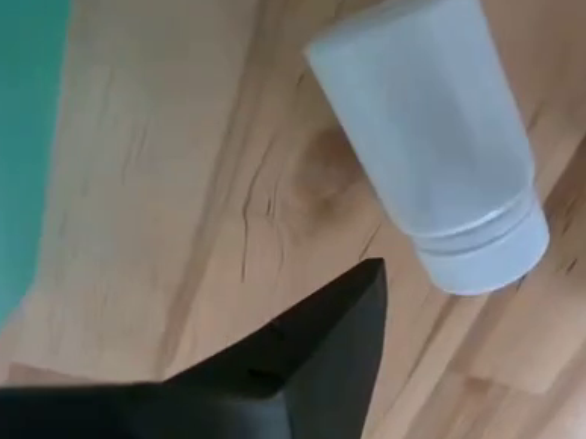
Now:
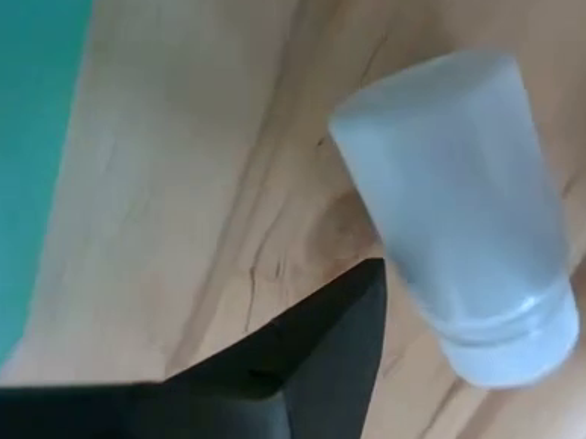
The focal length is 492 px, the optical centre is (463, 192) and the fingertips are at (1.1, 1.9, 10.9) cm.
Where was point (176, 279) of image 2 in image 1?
[173, 221]
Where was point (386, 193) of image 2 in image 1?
[363, 115]
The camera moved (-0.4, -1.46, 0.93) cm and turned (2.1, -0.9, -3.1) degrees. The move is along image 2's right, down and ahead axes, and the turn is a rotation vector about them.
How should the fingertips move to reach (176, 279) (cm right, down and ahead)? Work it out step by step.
Match in image 1: (173, 221)
Lens distortion: small
With the camera's turn undone = (173, 221) rotated by (-2.1, 0.9, 3.1) degrees = (181, 223)
Shift in y = 223 − 279 = -56 px
Pixels from centre = 223 − 192 = 31 px
Depth = (focal length × move down − pixels from centre × move ahead) / shift = (492 × (-1.46) − 31 × 0.93) / (-56) = (-718.32 − 28.83) / (-56) = -747.15 / (-56) = 13.3 cm
Right of the camera = (x − centre x) × depth / focal length = (176 − 463) × 13.3 / 492 = -7.8 cm
Down from the camera = (y − centre y) × depth / focal length = (279 − 192) × 13.3 / 492 = 2.4 cm
From the fingertips = (right, down, depth) − fingertips = (-7.8, 2.4, 13.3) − (1.1, 1.9, 10.9) = (-8.9, 0.5, 2.4) cm
Is that point where the fingertips would close? no
